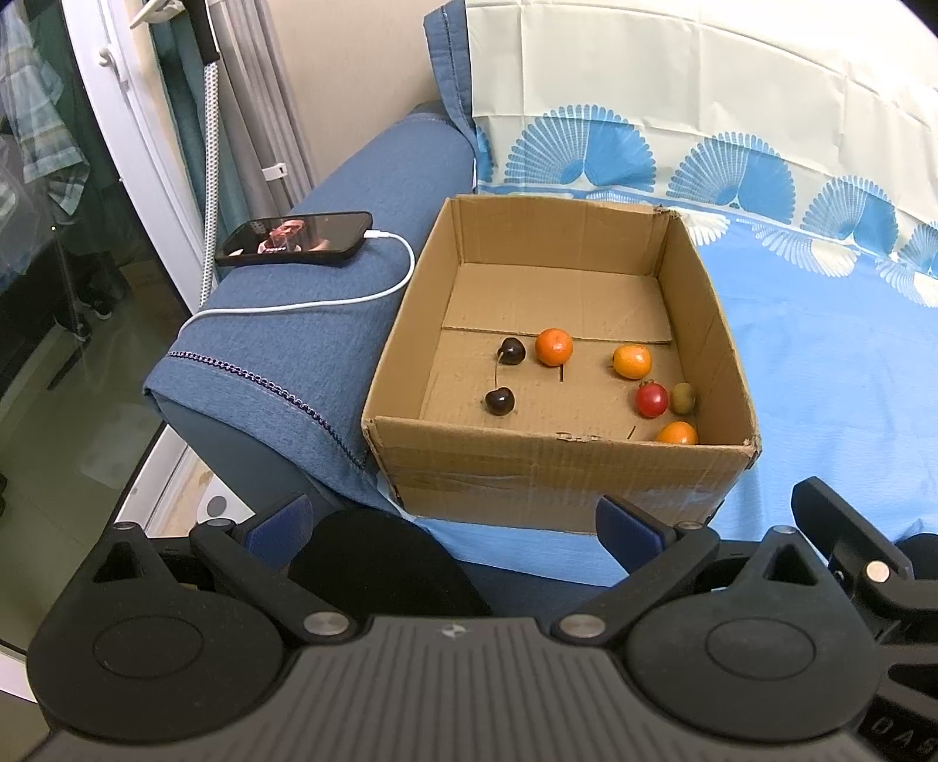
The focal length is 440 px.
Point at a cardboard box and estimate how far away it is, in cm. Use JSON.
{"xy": [506, 265], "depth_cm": 54.6}
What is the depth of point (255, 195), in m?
0.765
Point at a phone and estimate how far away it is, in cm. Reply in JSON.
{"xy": [301, 239], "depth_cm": 37.7}
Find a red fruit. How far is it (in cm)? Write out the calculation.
Pixel: (652, 395)
Endpoints: (652, 381), (652, 418)
Apparent size = 418 - 381 = 37 px
Physical size ~ 3.3 cm
Distance from the camera = focal length * physical size / apparent size = 440 * 3.3 / 37 = 39.2 cm
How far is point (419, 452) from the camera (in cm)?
29.9
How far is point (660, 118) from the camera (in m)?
0.569
